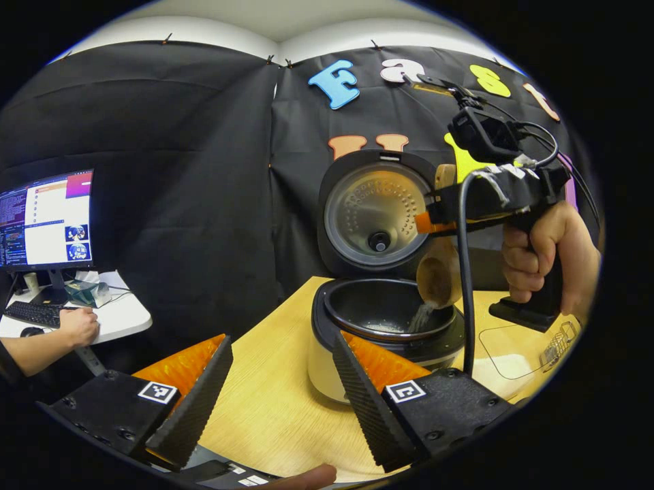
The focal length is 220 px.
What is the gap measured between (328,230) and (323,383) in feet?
0.87

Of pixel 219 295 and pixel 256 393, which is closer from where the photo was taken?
pixel 256 393

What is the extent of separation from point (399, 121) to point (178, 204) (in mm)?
898

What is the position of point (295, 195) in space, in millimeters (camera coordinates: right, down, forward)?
(-126, -231, 858)

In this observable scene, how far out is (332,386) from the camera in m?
0.22

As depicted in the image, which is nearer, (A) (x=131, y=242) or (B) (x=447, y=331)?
(B) (x=447, y=331)

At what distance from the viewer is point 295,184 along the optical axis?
842mm

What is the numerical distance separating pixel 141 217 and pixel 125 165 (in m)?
0.23

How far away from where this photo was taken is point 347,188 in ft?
1.07

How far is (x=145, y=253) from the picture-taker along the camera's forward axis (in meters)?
0.56

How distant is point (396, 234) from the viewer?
1.180ft

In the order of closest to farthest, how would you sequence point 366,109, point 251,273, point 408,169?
point 408,169, point 366,109, point 251,273

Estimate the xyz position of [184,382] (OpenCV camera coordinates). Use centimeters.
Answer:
(-6.1, 7.3, 6.3)

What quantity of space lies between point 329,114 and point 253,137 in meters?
0.35

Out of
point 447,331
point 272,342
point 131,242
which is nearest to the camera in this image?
point 447,331

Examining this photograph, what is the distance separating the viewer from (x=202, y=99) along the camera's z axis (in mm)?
562

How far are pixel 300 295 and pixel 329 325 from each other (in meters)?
0.40

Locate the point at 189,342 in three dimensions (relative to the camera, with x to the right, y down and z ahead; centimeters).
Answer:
(-58.7, 50.1, 71.7)

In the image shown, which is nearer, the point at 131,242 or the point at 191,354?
the point at 191,354

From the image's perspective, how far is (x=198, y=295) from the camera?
0.74 m

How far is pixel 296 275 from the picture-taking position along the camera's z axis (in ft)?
3.10

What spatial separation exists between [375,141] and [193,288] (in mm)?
960

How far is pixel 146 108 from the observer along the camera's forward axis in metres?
0.39
